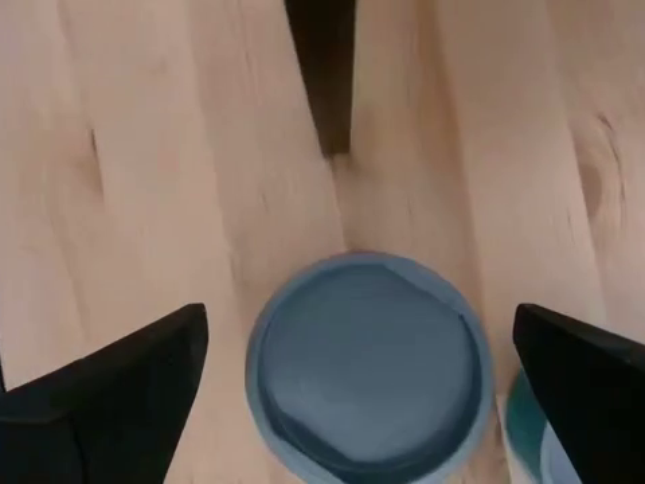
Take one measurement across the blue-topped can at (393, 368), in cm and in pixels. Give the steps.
Actual size ≈ 6.5 cm
Endpoints: (246, 368), (491, 368)
Size in pixels = 491 - 246 = 245 px
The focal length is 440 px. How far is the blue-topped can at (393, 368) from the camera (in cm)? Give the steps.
Distance = focal length * actual size / size in pixels = 440 * 6.5 / 245 = 11.7 cm
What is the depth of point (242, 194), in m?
0.168
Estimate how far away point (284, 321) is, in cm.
12.1
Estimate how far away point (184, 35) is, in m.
0.169
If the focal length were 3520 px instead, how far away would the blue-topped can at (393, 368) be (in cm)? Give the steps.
Distance = focal length * actual size / size in pixels = 3520 * 6.5 / 245 = 93.4 cm
